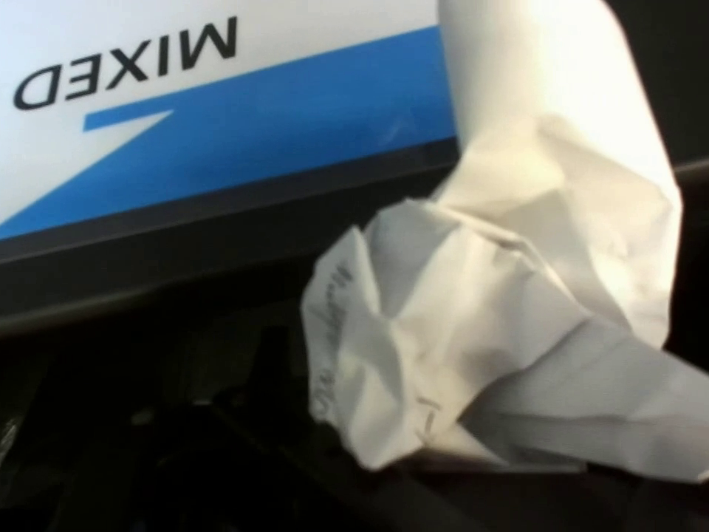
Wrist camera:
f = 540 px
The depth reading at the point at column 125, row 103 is 0.151 m.
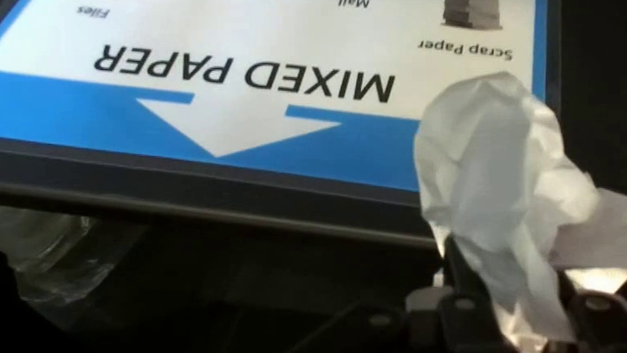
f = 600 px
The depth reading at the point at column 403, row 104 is 0.271 m.
